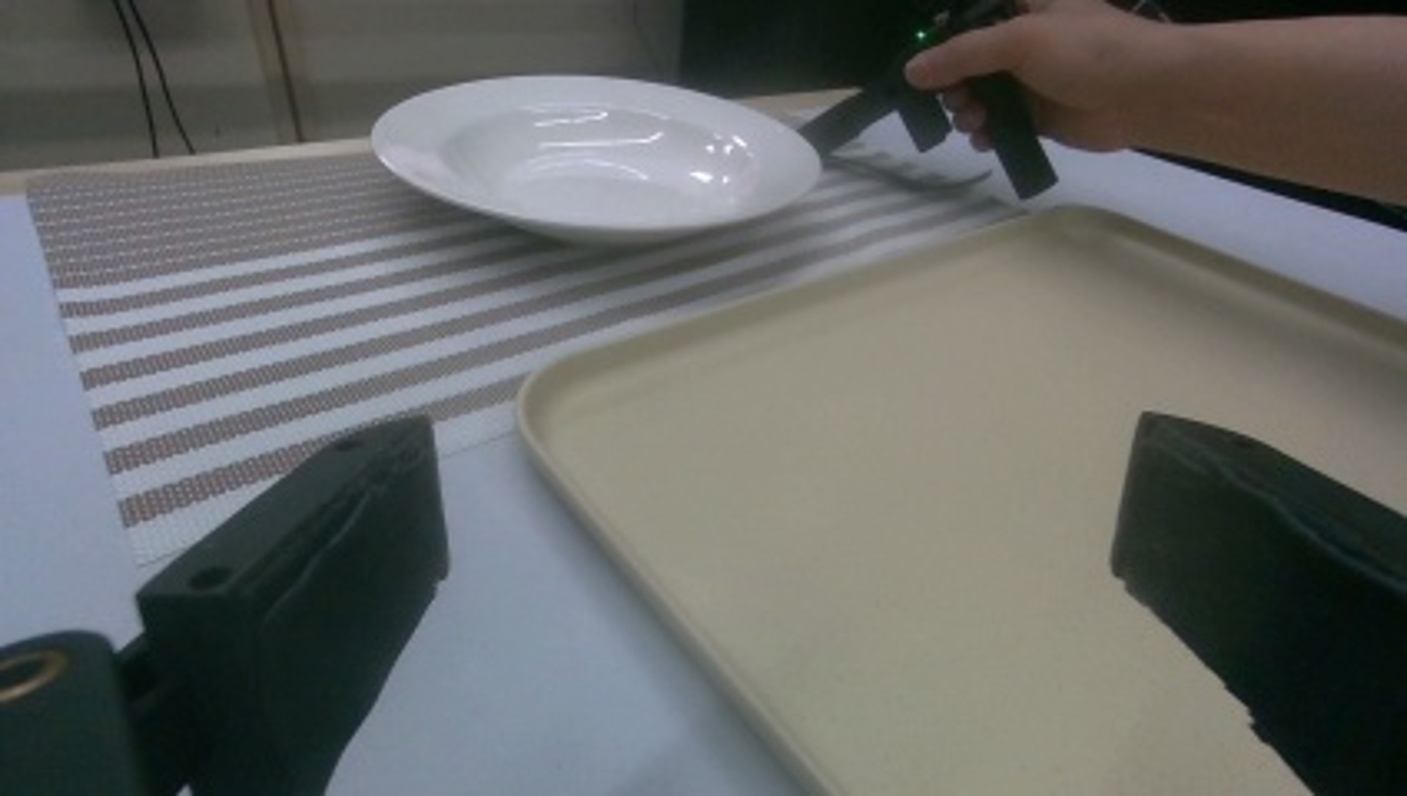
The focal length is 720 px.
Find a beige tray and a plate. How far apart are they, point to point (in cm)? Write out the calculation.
Beige tray: pixel (834, 456), depth: about 23.0 cm
Plate: pixel (592, 157), depth: about 40.9 cm
Difference across the image: about 18.8 cm
Depth difference = 40.9 - 23.0 = 17.9 cm
Straight-line distance = sqrt(difference across the image^2 + depth difference^2) = sqrt(18.8^2 + 17.9^2) = 26.0 cm
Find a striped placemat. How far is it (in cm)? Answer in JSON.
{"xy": [296, 306], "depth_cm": 27.1}
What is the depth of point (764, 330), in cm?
28.6
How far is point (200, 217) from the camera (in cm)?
32.1
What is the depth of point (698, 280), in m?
0.32
